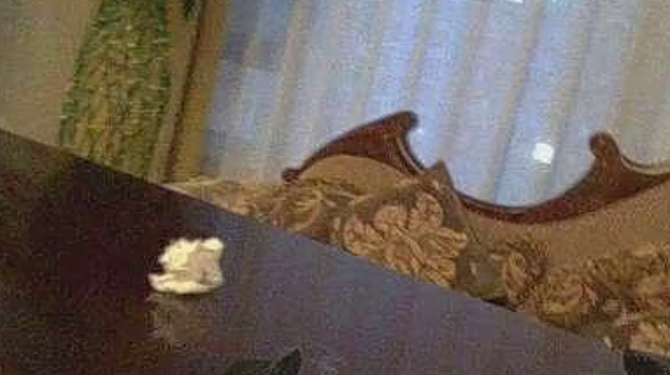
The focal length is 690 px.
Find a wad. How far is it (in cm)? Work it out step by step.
Pixel: (190, 263)
Edge pixels: (160, 266), (221, 266)
Span in pixels = 221 − 160 = 61 px
Real span ≈ 4.3 cm
Distance = focal length × real span ÷ span in pixels = 690 × 4.3 ÷ 61 = 48.6 cm
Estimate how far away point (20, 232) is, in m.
0.496
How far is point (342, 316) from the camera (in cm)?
49.4
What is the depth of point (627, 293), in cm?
150.3
